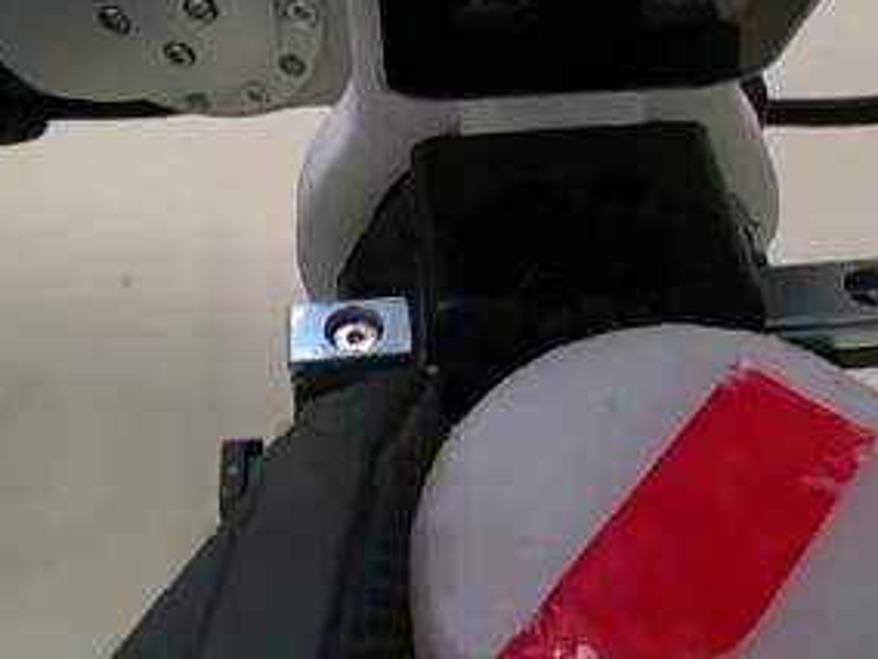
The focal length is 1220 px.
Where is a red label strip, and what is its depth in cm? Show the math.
Location: (703, 542)
Edge pixels: (576, 560), (724, 655)
Size in the image = √((724 − 576)² + (655 − 560)²) = 176 px
Actual size ≈ 1.1 cm
Distance from the camera = focal length × actual size / size in the image = 1220 × 1.1 / 176 = 7.6 cm
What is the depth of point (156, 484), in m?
0.303
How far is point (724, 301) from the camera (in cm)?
12.5
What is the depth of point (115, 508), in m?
0.297
